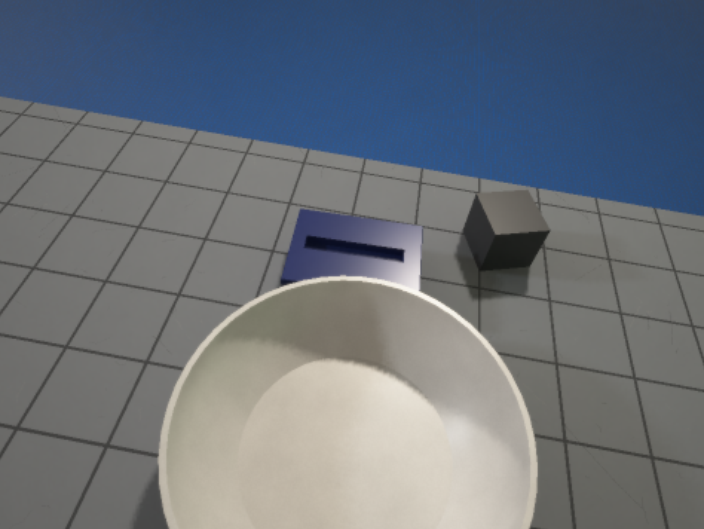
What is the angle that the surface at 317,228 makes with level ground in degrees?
1°
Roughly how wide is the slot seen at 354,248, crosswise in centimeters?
1.0 centimeters
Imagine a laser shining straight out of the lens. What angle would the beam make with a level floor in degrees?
51°
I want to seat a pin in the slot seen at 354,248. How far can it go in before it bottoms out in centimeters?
0.6 centimeters
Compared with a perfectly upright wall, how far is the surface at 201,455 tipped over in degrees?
38°
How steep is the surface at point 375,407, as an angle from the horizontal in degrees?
0°
